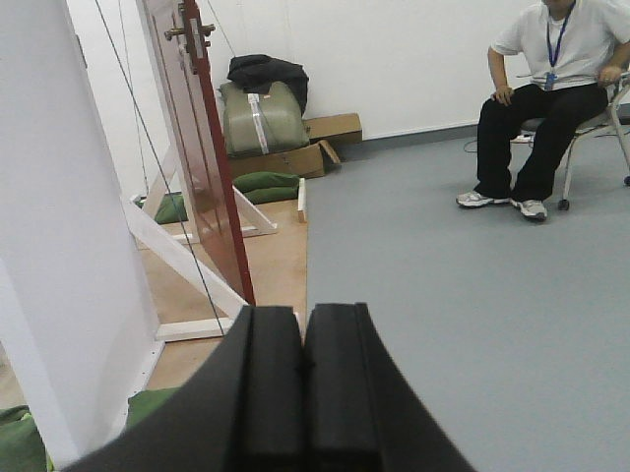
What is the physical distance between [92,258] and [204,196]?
76.6cm

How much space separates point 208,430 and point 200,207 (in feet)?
7.552

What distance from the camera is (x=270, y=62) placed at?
3673 millimetres

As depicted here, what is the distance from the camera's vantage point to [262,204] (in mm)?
3177

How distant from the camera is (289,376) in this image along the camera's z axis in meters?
0.094

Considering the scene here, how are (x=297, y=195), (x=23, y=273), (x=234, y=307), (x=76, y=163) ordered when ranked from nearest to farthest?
(x=23, y=273)
(x=76, y=163)
(x=234, y=307)
(x=297, y=195)

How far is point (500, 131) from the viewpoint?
2529 mm

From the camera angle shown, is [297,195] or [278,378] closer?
[278,378]

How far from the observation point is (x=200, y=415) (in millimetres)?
79

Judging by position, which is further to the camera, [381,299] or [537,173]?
[537,173]

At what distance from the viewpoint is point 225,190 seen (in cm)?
174.2

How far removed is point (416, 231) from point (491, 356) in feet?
3.331

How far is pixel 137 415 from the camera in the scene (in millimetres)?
1188

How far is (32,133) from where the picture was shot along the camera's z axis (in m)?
1.185

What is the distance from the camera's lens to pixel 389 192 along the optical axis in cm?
307.9

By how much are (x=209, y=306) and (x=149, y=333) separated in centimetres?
31.8

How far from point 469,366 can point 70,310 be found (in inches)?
44.58

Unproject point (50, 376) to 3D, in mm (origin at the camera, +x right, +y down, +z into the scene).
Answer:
(-580, 369, 1122)

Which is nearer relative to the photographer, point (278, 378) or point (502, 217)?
point (278, 378)

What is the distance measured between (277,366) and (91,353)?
4.540ft

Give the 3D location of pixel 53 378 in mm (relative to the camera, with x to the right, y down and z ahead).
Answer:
(-578, 376, 1130)

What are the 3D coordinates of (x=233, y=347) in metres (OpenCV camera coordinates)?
(-0.015, 0.028, 0.102)

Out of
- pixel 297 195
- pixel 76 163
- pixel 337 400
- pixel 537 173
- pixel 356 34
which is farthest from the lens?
pixel 356 34
